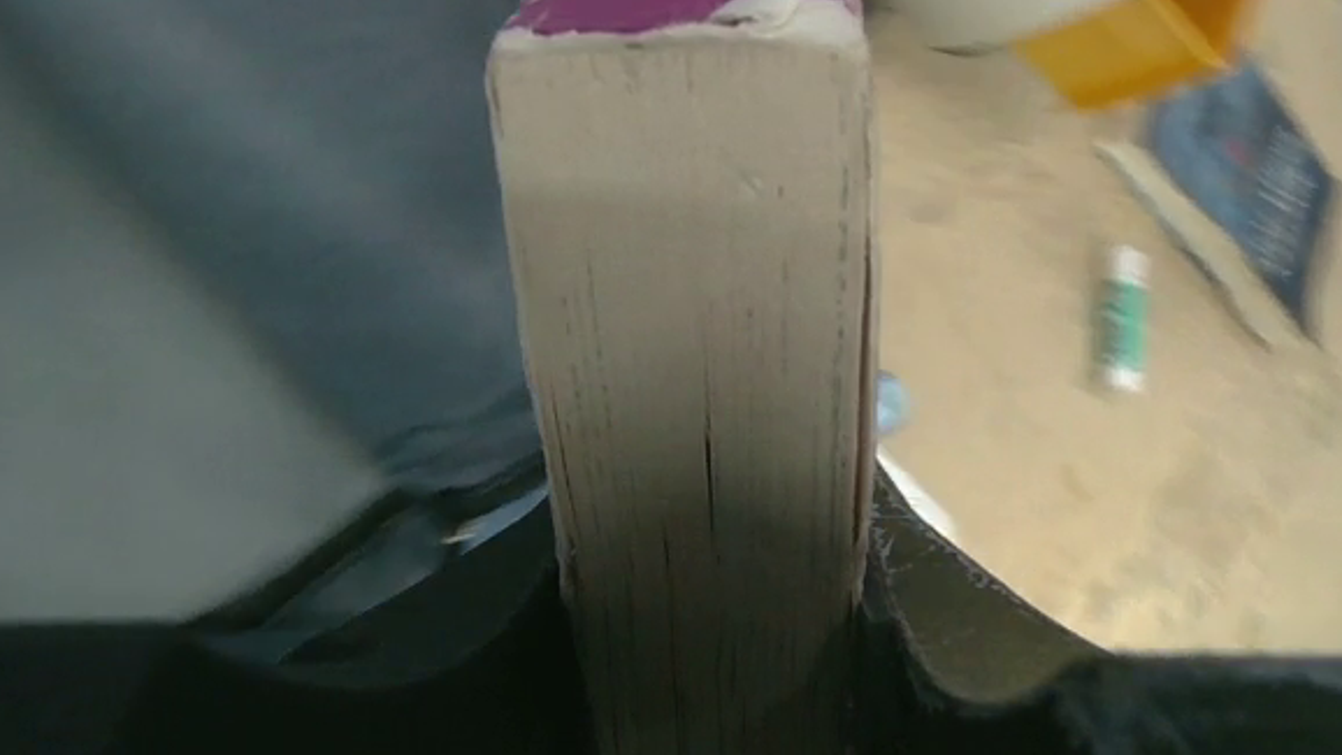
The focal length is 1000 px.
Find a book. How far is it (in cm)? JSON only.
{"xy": [681, 49], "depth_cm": 6.1}
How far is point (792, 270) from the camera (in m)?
0.067
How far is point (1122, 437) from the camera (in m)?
0.590
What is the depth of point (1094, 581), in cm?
56.8
